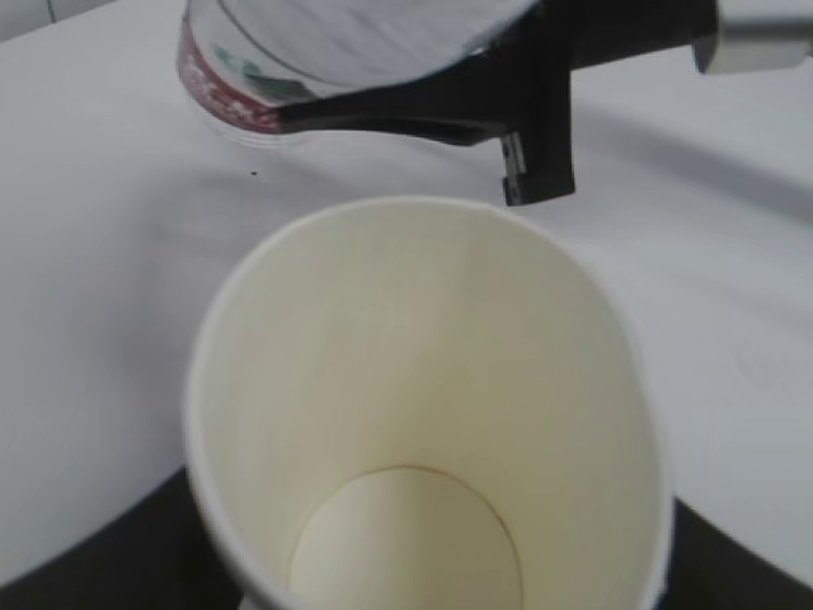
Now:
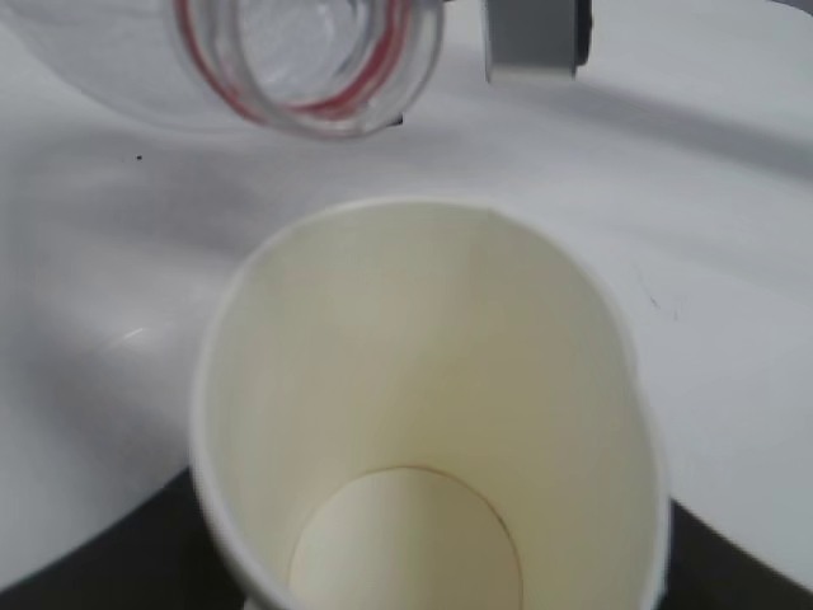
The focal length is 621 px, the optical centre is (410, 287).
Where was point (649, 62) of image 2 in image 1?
[732, 131]
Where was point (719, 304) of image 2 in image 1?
[796, 380]
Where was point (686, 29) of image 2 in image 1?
[769, 102]
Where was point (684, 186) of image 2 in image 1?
[763, 257]
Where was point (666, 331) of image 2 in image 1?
[741, 401]
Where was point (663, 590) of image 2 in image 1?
on the gripper
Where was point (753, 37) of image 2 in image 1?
out of view
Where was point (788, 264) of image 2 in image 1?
out of view
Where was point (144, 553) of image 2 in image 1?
on the gripper
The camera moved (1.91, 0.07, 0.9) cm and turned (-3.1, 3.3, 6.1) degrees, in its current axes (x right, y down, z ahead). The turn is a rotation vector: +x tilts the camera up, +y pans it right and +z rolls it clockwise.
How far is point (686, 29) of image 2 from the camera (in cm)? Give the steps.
Match in image 1: (769, 102)
Lens distortion: small
Corrected for the turn = (769, 102) rotated by (3.1, -3.3, -6.1) degrees = (706, 36)
Shift in x = 706 − 686 = 20 px
Pixels from centre = 706 − 410 = 296 px
Depth = (focal length × move right − pixels from centre × move ahead) / shift = (621 × 1.91 − 296 × 0.9) / 20 = (1186.11 − 266.4) / 20 = 919.71 / 20 = 46.0 cm
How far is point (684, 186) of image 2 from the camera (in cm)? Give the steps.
Match in image 1: (763, 257)
Lens distortion: small
Corrected for the turn = (763, 257) rotated by (3.1, -3.3, -6.1) degrees = (712, 190)
Shift in x = 712 − 684 = 28 px
Pixels from centre = 712 − 410 = 302 px
Depth = (focal length × move right − pixels from centre × move ahead) / shift = (621 × 1.91 − 302 × 0.9) / 28 = (1186.11 − 271.8) / 28 = 914.31 / 28 = 32.7 cm
